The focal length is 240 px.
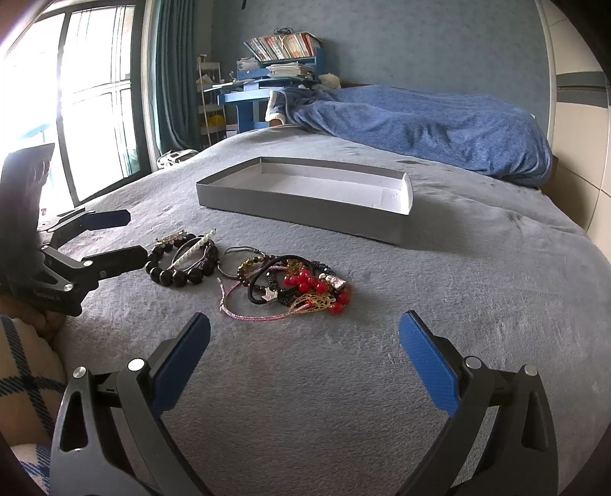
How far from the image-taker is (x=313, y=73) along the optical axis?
129.6 cm

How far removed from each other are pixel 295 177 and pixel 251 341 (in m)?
0.349

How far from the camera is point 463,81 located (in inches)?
41.81

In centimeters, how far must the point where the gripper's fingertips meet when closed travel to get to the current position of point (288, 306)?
4.5

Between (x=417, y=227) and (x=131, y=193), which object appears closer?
(x=417, y=227)

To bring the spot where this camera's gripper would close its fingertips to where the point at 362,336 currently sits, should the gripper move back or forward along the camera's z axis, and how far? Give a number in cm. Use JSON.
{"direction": "forward", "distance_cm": 1.9}

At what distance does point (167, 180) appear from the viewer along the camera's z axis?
1.471 ft

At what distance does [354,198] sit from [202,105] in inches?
87.32

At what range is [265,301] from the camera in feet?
0.550

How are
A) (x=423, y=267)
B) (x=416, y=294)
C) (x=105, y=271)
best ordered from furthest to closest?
(x=423, y=267) → (x=416, y=294) → (x=105, y=271)

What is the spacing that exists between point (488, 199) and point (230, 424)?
2.007ft

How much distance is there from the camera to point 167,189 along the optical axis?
1.347ft

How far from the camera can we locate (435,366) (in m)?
0.070

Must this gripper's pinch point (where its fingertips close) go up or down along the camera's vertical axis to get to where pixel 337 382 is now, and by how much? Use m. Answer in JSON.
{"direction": "down", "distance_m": 0.040}

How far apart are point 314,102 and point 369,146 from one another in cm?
39.8

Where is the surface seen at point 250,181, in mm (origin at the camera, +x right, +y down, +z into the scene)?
(-96, -127, 418)

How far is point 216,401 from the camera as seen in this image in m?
0.106

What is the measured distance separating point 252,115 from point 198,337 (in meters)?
2.250

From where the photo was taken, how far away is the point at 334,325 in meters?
0.157

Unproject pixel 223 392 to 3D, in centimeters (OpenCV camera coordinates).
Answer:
(-4.5, 8.1, 11.1)

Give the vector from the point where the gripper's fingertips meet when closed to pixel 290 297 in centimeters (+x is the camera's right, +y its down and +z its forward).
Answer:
(-1.0, -0.1, 4.8)

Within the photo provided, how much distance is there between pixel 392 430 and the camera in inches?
3.58

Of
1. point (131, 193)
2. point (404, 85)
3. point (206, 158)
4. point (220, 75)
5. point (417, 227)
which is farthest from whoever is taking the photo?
point (220, 75)

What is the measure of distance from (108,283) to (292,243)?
0.673ft

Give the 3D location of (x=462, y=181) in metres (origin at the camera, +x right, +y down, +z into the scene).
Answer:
(0.437, -0.188, 0.515)

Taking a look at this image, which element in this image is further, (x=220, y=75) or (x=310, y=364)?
(x=220, y=75)

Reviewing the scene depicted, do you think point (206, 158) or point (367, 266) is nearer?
point (367, 266)
